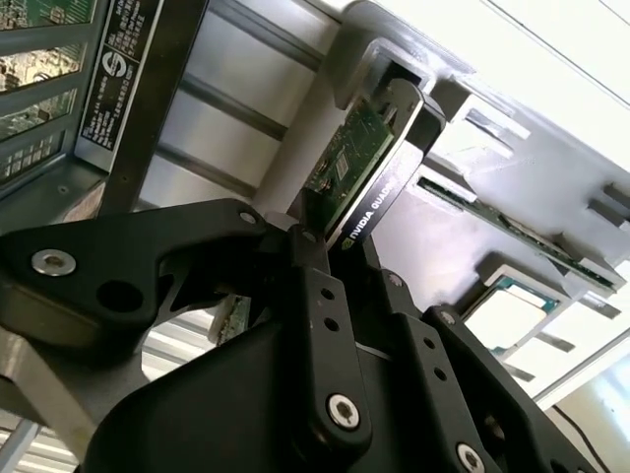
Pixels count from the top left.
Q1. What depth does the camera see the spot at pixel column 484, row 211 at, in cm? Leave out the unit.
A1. 20.4

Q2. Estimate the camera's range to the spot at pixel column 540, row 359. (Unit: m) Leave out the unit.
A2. 0.292

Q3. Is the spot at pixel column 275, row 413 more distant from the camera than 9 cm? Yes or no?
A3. no

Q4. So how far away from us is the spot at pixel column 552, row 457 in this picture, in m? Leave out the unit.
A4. 0.076

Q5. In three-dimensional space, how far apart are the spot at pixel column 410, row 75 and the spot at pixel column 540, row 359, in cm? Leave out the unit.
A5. 25.1

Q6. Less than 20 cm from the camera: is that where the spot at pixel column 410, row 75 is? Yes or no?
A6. yes

